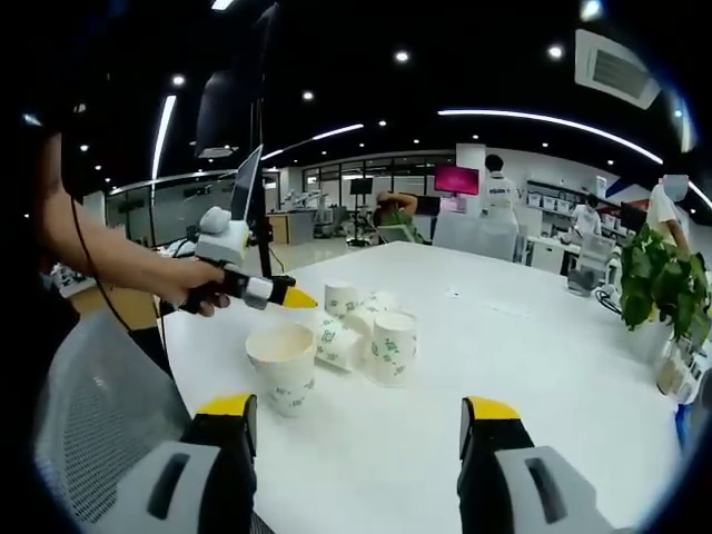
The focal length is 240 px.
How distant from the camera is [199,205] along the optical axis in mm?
4738

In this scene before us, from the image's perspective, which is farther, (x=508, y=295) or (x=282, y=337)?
(x=508, y=295)

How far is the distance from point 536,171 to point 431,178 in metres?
2.56

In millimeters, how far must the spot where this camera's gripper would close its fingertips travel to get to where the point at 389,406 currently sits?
159

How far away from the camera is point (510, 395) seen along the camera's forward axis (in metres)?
0.25

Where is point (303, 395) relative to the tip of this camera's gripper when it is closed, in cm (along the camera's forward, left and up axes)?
(10.1, 6.9, -6.3)

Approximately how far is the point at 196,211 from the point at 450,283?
20.429ft

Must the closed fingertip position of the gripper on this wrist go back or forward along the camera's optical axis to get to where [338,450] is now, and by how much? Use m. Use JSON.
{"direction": "forward", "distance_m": 0.069}

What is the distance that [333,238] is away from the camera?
5441 millimetres

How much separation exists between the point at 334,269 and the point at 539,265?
2.47 m

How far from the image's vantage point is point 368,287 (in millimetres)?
631

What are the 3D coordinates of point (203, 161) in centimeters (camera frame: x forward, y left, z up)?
(446.9, 398.3, 321.6)

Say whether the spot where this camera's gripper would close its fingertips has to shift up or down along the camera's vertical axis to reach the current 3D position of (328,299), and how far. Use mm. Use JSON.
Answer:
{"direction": "up", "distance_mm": 31}

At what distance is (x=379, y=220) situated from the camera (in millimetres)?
2100

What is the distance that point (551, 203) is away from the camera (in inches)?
131.60

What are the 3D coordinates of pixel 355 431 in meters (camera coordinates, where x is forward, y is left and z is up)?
(0.222, 0.002, -0.159)

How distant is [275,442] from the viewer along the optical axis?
0.20 m

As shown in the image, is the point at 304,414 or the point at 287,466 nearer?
the point at 287,466

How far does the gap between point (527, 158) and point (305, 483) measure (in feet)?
18.96

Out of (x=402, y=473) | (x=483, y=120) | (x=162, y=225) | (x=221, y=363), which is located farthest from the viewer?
(x=162, y=225)

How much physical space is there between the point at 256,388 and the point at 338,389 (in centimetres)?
11.3

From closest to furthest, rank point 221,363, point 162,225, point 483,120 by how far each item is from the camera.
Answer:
point 221,363 < point 483,120 < point 162,225

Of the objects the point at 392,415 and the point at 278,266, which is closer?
the point at 392,415

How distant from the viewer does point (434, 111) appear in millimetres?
3159

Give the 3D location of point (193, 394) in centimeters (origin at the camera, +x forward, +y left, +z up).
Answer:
(24.2, 22.9, -15.1)

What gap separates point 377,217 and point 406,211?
0.921 ft

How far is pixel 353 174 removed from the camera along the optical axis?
17.668 ft
